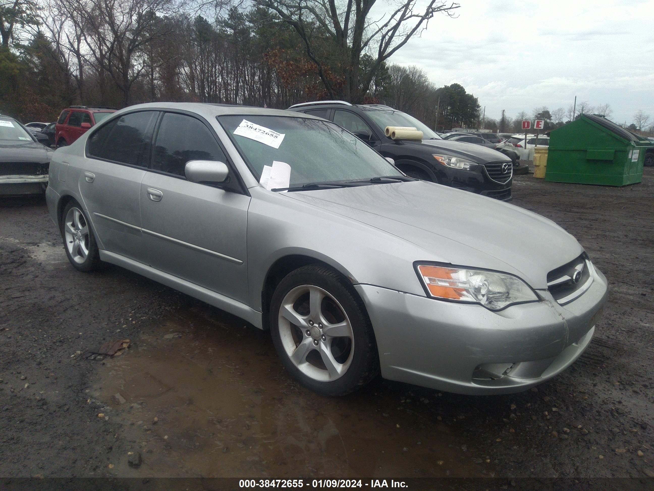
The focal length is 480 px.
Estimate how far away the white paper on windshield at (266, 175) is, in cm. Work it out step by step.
Endpoints: (266, 165), (264, 188)
Physical size ≈ 14.3 cm
Apparent size = √((266 − 264)² + (188 − 165)²) = 23 px
Depth = focal length × physical size ÷ apparent size = 480 × 14.3 ÷ 23 = 298.4 cm
